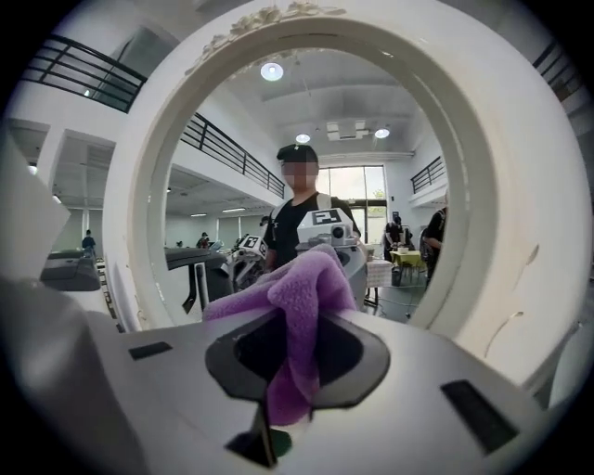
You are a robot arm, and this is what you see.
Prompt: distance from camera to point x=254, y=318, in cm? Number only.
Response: 7.1

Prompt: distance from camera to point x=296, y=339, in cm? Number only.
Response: 8.2

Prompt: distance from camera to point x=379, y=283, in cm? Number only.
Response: 201.6

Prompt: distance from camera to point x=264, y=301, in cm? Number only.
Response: 8.8

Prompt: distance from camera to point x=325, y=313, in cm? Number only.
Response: 8.3

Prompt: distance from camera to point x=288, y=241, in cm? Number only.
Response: 62.7

